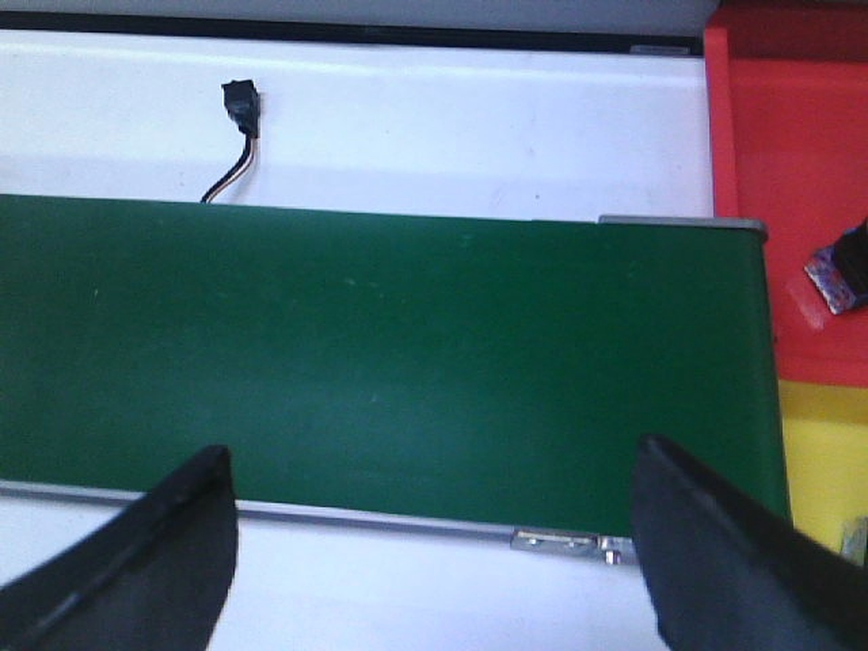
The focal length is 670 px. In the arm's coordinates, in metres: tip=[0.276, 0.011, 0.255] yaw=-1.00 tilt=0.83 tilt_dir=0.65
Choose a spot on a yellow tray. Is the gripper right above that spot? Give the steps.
Yellow tray: pixel (823, 417)
Where the gripper would land: (486, 592)
Gap right in the picture ≈ 0.176 m
Gap up in the picture ≈ 0.080 m
Picture right, in the arm's axes = (cos(yaw), sin(yaw)) = (cos(-1.00), sin(-1.00)) = (0.540, -0.841)
Picture up, in the arm's axes = (-sin(yaw), cos(yaw)) = (0.841, 0.540)
Move = gap right * picture right + gap up * picture up = 0.176 * (0.540, -0.841) + 0.080 * (0.841, 0.540) = (0.162, -0.105) m
Target = tip + move = (0.276, 0.011) + (0.162, -0.105) = (0.438, -0.094) m
Distance to move = sqrt(0.162^2 + (-0.105)^2) = 0.193 m
Lined up (within 0.02 m)? 0.193 >= 0.02, so no
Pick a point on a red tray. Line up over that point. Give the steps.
Red tray: pixel (784, 61)
Where the gripper would land: (486, 592)
Gap right in the picture ≈ 0.210 m
Gap up in the picture ≈ 0.317 m
Picture right, in the arm's axes = (cos(yaw), sin(yaw)) = (cos(-1.00), sin(-1.00)) = (0.540, -0.841)
Picture up, in the arm's axes = (-sin(yaw), cos(yaw)) = (0.841, 0.540)
Move = gap right * picture right + gap up * picture up = 0.210 * (0.540, -0.841) + 0.317 * (0.841, 0.540) = (0.380, -0.005) m
Target = tip + move = (0.276, 0.011) + (0.380, -0.005) = (0.656, 0.006) m
Distance to move = sqrt(0.380^2 + (-0.005)^2) = 0.380 m
Already lined up (within 0.02 m)? 0.380 >= 0.02, so no
